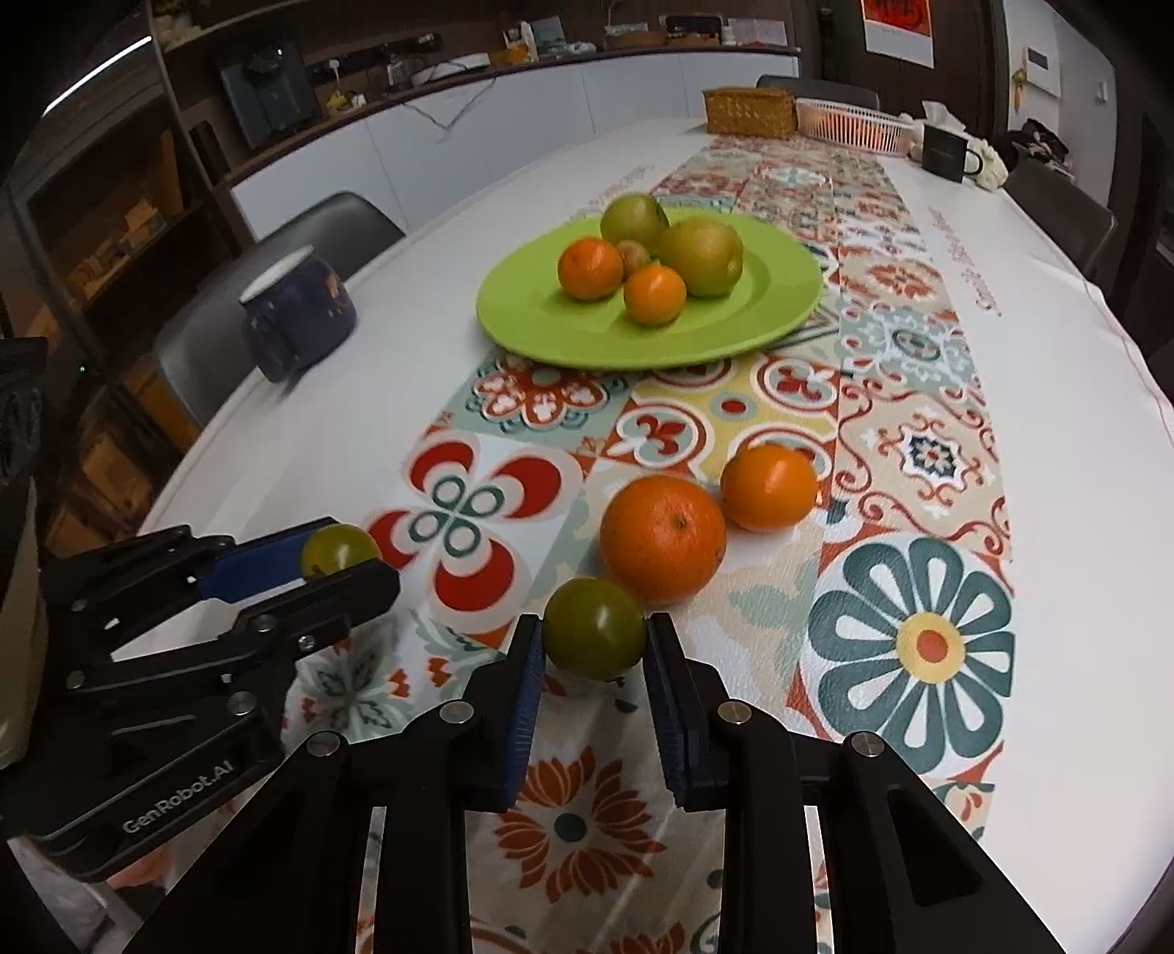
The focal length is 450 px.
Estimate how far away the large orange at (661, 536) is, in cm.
13.8
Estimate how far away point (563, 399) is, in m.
0.221
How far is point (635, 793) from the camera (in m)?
0.118
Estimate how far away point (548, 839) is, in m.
0.113
